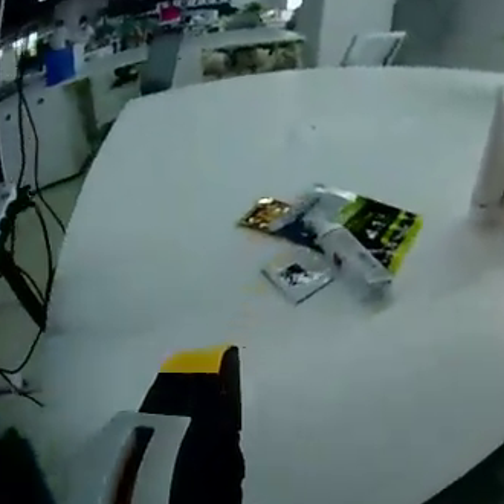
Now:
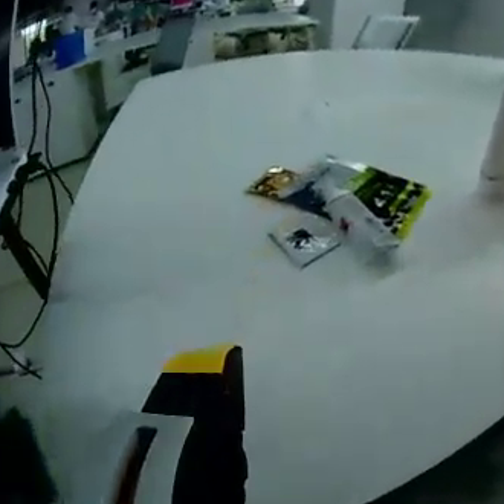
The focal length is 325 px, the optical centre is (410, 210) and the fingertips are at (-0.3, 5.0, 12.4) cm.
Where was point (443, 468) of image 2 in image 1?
[449, 492]
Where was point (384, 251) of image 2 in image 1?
[377, 287]
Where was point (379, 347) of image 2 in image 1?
[377, 382]
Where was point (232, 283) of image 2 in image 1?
[228, 320]
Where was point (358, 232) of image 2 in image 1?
[351, 268]
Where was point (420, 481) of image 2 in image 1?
out of view
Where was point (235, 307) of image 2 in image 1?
[230, 335]
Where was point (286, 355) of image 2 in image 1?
[284, 389]
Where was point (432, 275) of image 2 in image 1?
[428, 306]
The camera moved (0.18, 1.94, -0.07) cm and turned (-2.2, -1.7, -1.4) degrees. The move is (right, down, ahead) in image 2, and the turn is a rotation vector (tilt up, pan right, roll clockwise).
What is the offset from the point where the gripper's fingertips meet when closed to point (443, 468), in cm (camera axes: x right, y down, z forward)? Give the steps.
In image 1: (449, 492)
Lens distortion: too large to triangulate
Estimated depth ≈ 16.4 cm
Right of the camera ≈ 2.2 cm
Down from the camera ≈ 17.1 cm
From the fingertips = (right, down, depth) − fingertips = (2.2, 17.1, 16.4) − (-0.3, 5.0, 12.4) = (2.5, 12.1, 4.0) cm
Would the fingertips close on that exact spot? no
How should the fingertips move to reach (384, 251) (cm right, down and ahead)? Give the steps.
In image 1: (377, 287)
Lens distortion: too large to triangulate
Estimated depth ≈ 29.0 cm
Right of the camera = (x − centre x) × depth ÷ focal length = (384 − 410) × 29.0 ÷ 325 = -2.3 cm
Down from the camera = (y − centre y) × depth ÷ focal length = (251 − 210) × 29.0 ÷ 325 = 3.7 cm
From the fingertips = (right, down, depth) − fingertips = (-2.3, 3.7, 29.0) − (-0.3, 5.0, 12.4) = (-2.0, -1.3, 16.6) cm
Would the fingertips close on that exact spot? no
